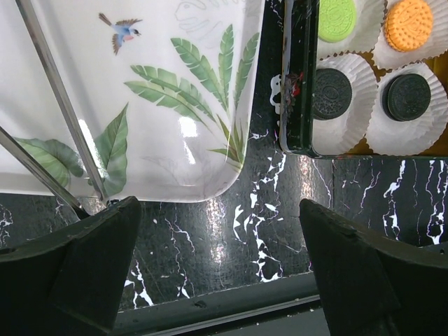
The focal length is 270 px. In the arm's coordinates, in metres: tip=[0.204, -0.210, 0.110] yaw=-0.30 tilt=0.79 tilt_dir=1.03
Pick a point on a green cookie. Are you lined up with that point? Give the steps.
Green cookie: pixel (337, 13)
Spot straight below the gripper: (197, 180)
Offset right in the picture ≈ 0.123 m
Offset up in the picture ≈ 0.150 m
Picture right, in the arm's axes = (cos(yaw), sin(yaw)) = (cos(-0.30), sin(-0.30)) = (0.955, -0.296)
Picture up, in the arm's axes = (-sin(yaw), cos(yaw)) = (0.296, 0.955)
Move = offset right · picture right + offset up · picture up = 0.123 · (0.955, -0.296) + 0.150 · (0.296, 0.955) = (0.162, 0.107) m
Target = tip + move = (0.204, -0.210) + (0.162, 0.107) = (0.366, -0.103) m
Distance to move = √(0.162² + 0.107²) = 0.194 m
Lined up (within 0.02 m)? 0.194 ≥ 0.02, so no
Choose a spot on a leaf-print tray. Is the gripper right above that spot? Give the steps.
Leaf-print tray: pixel (157, 73)
Spot straight below the gripper: (197, 180)
Offset right in the picture ≈ -0.033 m
Offset up in the picture ≈ 0.089 m
Picture right, in the arm's axes = (cos(yaw), sin(yaw)) = (cos(-0.30), sin(-0.30)) = (0.955, -0.296)
Picture up, in the arm's axes = (-sin(yaw), cos(yaw)) = (0.296, 0.955)
Move = offset right · picture right + offset up · picture up = -0.033 · (0.955, -0.296) + 0.089 · (0.296, 0.955) = (-0.005, 0.095) m
Target = tip + move = (0.204, -0.210) + (-0.005, 0.095) = (0.199, -0.115) m
Distance to move = √((-0.005)² + 0.095²) = 0.095 m
Lined up (within 0.02 m)? 0.095 ≥ 0.02, so no
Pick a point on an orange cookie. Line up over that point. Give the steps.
Orange cookie: pixel (408, 27)
Spot straight below the gripper: (197, 180)
Offset right in the picture ≈ 0.198 m
Offset up in the picture ≈ 0.144 m
Picture right, in the arm's axes = (cos(yaw), sin(yaw)) = (cos(-0.30), sin(-0.30)) = (0.955, -0.296)
Picture up, in the arm's axes = (-sin(yaw), cos(yaw)) = (0.296, 0.955)
Move = offset right · picture right + offset up · picture up = 0.198 · (0.955, -0.296) + 0.144 · (0.296, 0.955) = (0.232, 0.079) m
Target = tip + move = (0.204, -0.210) + (0.232, 0.079) = (0.436, -0.131) m
Distance to move = √(0.232² + 0.079²) = 0.245 m
Lined up before moving (within 0.02 m)? 0.245 ≥ 0.02, so no
